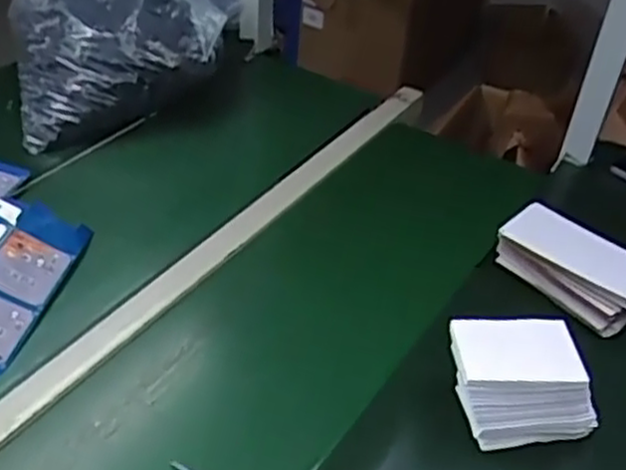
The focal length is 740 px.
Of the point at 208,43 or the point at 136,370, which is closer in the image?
the point at 136,370

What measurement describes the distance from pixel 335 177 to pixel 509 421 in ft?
1.46

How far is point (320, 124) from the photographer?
1272 millimetres

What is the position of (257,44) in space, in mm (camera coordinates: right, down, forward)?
(-94, -323, 1247)

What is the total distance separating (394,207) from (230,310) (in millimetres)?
348

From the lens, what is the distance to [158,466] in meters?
0.69

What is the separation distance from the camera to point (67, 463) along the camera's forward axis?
0.66 meters

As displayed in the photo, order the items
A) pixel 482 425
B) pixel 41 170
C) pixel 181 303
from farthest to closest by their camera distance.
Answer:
pixel 41 170, pixel 181 303, pixel 482 425

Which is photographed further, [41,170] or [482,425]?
[41,170]

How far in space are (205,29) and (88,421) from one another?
586 mm

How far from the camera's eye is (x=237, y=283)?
2.801 ft

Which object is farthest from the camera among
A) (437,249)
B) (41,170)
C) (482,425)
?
(437,249)

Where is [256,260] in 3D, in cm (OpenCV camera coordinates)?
(-6.8, 3.0, 88.2)

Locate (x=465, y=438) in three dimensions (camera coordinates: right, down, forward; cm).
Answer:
(14.0, 18.8, 68.4)

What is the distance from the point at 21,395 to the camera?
0.69 meters

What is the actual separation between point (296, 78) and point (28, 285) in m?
0.59

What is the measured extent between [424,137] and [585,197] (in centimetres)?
24.3

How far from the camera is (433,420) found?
27.13 inches

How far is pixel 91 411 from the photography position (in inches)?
27.09

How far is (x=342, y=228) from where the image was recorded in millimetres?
1028

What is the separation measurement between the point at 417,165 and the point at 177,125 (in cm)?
36.0

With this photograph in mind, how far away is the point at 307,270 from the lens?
0.96 meters

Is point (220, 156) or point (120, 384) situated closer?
point (120, 384)
